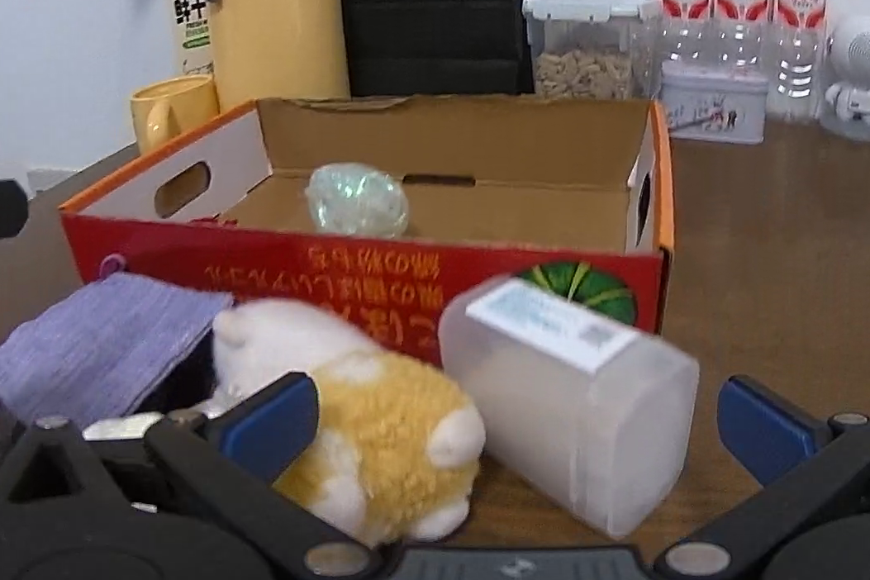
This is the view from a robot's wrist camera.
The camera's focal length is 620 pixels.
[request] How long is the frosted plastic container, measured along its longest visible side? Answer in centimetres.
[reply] My estimate is 9.5 centimetres.
